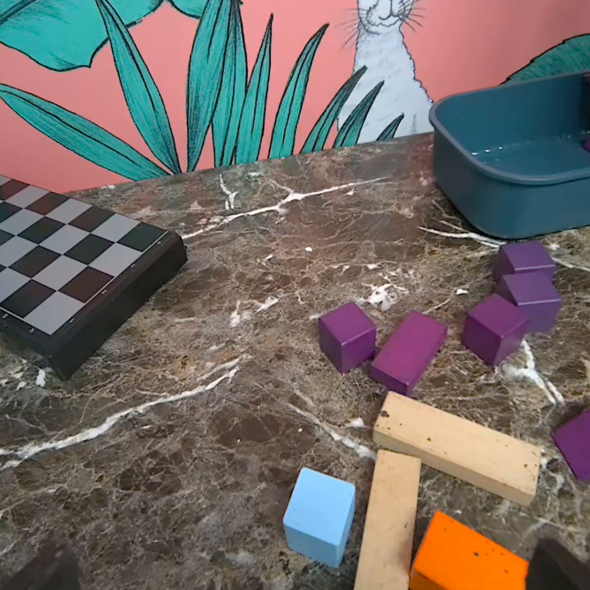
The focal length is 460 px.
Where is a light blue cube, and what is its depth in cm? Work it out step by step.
Location: (318, 516)
Edges: (287, 506), (350, 528)
Span in the image = √((350 − 287)² + (528 − 506)²) = 67 px
Actual span ≈ 3.2 cm
Distance = focal length × actual span / span in the image = 460 × 3.2 / 67 = 22.0 cm
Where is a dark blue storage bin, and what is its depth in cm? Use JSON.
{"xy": [500, 174], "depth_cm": 35.4}
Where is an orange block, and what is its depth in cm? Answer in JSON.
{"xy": [468, 576], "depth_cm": 20.1}
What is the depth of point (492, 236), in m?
0.408
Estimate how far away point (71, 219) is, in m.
0.426
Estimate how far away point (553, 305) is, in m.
0.311
